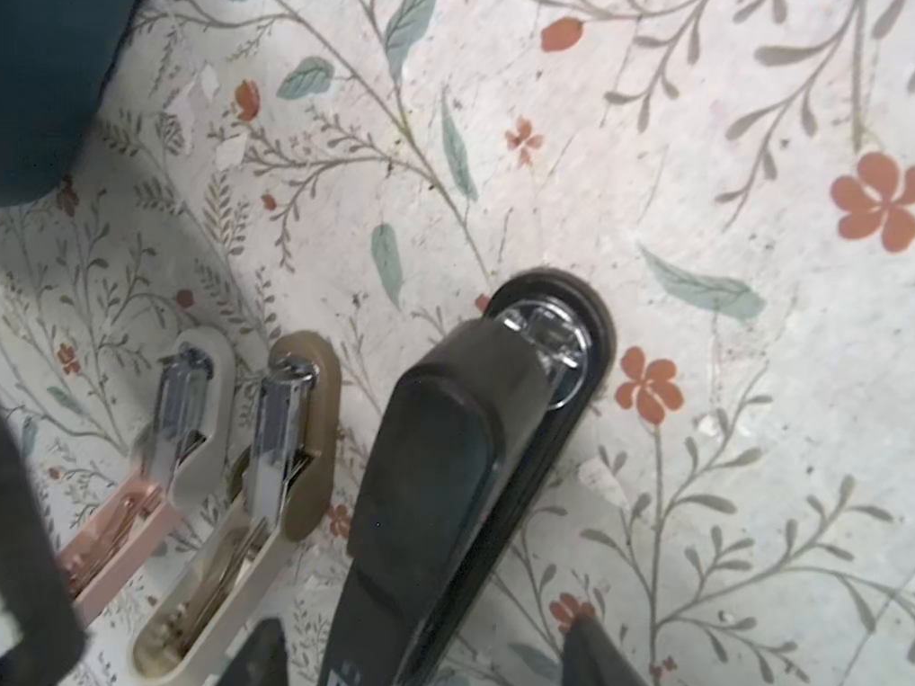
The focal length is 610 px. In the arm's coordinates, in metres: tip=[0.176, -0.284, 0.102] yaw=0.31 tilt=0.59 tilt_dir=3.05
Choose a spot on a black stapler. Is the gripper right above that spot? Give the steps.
Black stapler: pixel (453, 496)
Spot straight below the gripper: (584, 429)
Offset right in the picture ≈ -0.010 m
Offset up in the picture ≈ 0.008 m, after correcting for the viewing angle (in raw pixels, the point is below the landing spot)
Picture right, in the arm's axes = (cos(yaw), sin(yaw)) = (cos(0.31), sin(0.31)) = (0.952, 0.305)
Picture up, in the arm's axes = (-sin(yaw), cos(yaw)) = (-0.305, 0.952)
Move = offset right × picture right + offset up × picture up = -0.010 × (0.952, 0.305) + 0.008 × (-0.305, 0.952) = (-0.012, 0.005) m
New position = tip + move = (0.176, -0.284) + (-0.012, 0.005) = (0.164, -0.279) m
Distance to move = √((-0.012)² + 0.005²) = 0.013 m
Lined up (within 0.02 m)? 0.013 < 0.02, so yes
